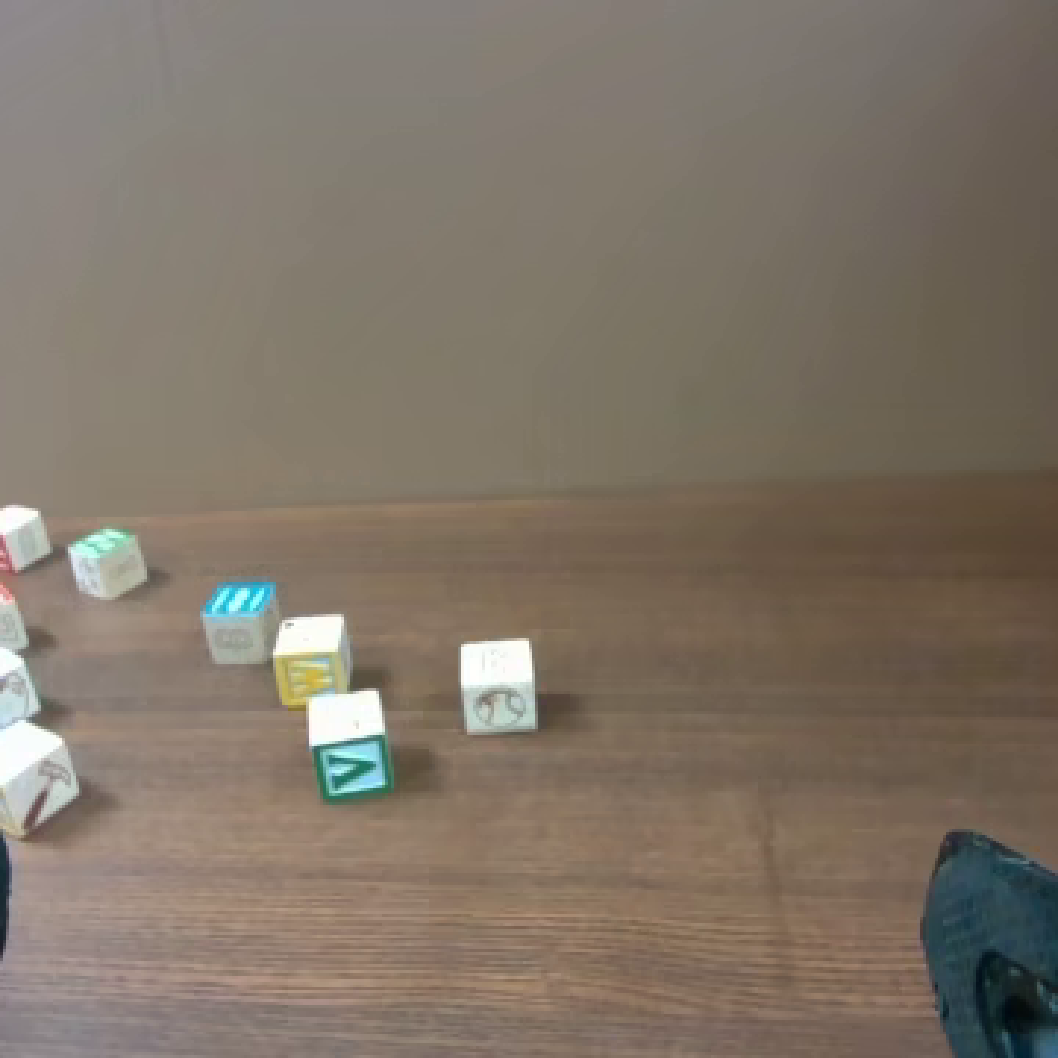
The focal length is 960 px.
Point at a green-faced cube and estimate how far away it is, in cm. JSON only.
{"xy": [348, 745], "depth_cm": 36.9}
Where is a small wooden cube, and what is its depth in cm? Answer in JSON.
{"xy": [16, 768], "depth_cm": 36.8}
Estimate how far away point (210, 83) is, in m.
0.536
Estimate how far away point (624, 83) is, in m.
0.517
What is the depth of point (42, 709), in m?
0.453
